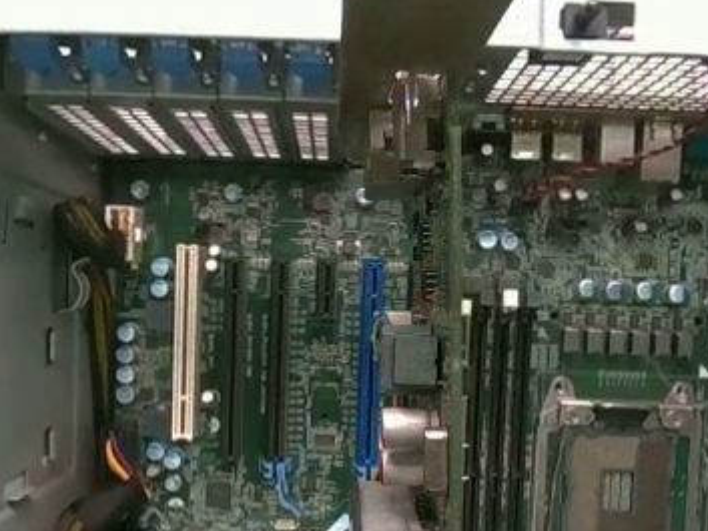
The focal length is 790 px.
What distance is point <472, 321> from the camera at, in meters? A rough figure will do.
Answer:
About 0.35 meters.
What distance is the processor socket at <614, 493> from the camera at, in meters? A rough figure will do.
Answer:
About 0.35 meters.
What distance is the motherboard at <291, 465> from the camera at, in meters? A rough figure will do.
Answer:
About 0.35 meters.
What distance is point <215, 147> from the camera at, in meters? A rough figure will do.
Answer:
About 0.33 meters.
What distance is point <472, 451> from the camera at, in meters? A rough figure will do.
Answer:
About 0.35 meters.
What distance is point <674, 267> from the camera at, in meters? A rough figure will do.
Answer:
About 0.36 meters.
